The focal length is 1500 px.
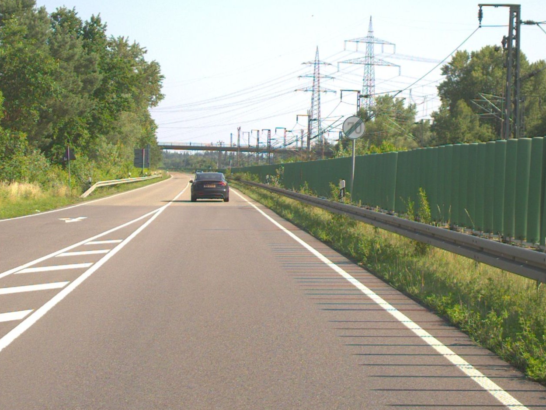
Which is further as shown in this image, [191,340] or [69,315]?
[69,315]

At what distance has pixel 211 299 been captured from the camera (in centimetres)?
1720

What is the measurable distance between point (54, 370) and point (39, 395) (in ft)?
4.17

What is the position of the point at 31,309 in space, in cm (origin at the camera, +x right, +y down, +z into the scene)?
(-255, 110, 1575)

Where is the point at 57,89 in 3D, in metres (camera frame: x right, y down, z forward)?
(-10.65, -5.67, 73.76)

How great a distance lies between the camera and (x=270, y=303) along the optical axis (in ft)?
55.8

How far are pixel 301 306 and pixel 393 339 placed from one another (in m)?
3.31

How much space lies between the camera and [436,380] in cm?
1076

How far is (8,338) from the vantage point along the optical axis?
13224 mm

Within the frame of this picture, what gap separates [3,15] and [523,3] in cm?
2910

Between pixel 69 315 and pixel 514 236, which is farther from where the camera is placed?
pixel 514 236

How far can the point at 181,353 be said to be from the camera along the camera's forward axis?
483 inches

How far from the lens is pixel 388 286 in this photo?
19.5 meters

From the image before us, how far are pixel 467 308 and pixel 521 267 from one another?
65.1 inches

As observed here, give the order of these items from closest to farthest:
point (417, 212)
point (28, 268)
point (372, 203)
point (28, 268), point (417, 212), point (372, 203)

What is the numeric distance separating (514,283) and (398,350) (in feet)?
17.8

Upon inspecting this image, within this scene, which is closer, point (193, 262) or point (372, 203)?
point (193, 262)

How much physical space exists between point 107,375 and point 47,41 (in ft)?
222

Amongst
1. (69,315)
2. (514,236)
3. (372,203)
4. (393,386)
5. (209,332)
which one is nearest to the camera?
(393,386)

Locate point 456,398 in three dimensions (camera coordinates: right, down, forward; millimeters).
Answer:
(1226, 1286, 10055)

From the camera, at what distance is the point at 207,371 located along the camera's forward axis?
11.2 metres

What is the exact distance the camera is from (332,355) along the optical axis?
40.0 ft

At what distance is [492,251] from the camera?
18.5 m
